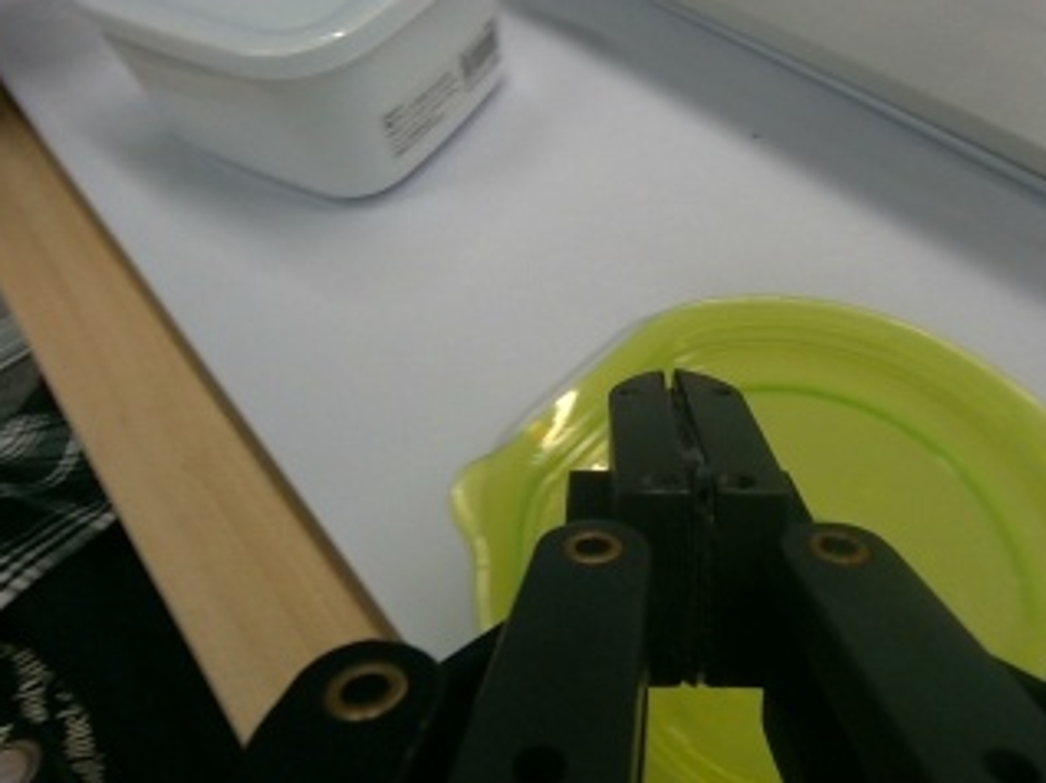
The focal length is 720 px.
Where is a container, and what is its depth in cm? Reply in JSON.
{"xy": [320, 87], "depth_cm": 21.8}
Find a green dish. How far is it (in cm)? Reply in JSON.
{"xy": [929, 455], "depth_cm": 18.4}
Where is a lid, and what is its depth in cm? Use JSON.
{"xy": [248, 37], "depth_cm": 21.3}
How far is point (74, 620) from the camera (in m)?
0.237
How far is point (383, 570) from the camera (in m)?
0.189
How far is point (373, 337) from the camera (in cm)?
23.1
